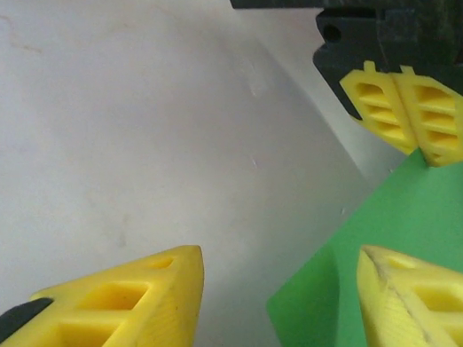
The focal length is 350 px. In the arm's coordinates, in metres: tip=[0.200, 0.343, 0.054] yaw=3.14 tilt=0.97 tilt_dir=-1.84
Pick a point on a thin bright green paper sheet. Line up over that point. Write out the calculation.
Thin bright green paper sheet: pixel (440, 208)
Where the gripper would land: (240, 275)
Error right in the picture ≈ 0.079 m
Error up in the picture ≈ 0.027 m
Picture right, in the arm's axes = (cos(yaw), sin(yaw)) = (cos(3.14), sin(3.14)) = (-1.000, 0.002)
Picture up, in the arm's axes = (-sin(yaw), cos(yaw)) = (-0.002, -1.000)
Move = error right * picture right + error up * picture up = 0.079 * (-1.000, 0.002) + 0.027 * (-0.002, -1.000) = (-0.079, -0.027) m
Target = tip + move = (0.200, 0.343) + (-0.079, -0.027) = (0.121, 0.316) m
Distance to move = sqrt((-0.079)^2 + (-0.027)^2) = 0.083 m
Already lined up (within 0.02 m)? 0.083 >= 0.02, so no
